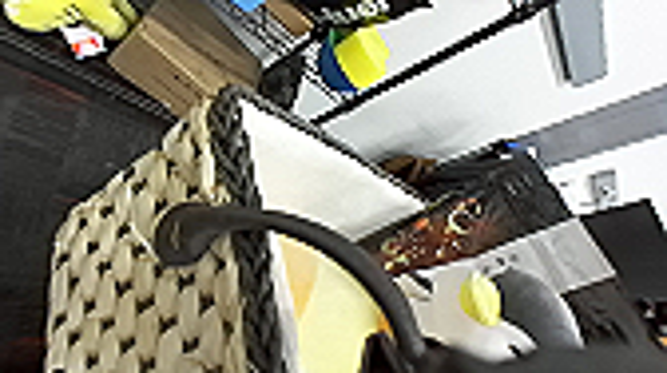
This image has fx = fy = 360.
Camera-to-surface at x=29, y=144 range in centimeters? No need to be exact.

Roughly 71cm from the viewpoint.

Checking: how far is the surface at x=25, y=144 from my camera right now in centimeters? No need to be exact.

That's 70cm.

